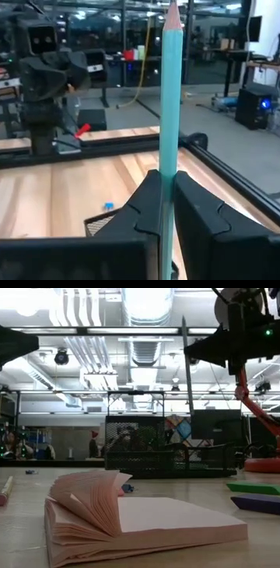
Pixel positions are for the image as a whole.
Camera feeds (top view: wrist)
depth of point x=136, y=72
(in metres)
4.711 metres
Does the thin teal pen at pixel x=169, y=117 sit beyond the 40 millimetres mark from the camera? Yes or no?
yes
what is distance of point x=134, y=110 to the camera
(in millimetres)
3953 millimetres
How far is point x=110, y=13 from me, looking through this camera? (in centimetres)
411.9 centimetres
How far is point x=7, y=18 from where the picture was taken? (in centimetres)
42.6 centimetres
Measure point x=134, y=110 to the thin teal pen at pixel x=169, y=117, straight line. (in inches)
153.1 inches
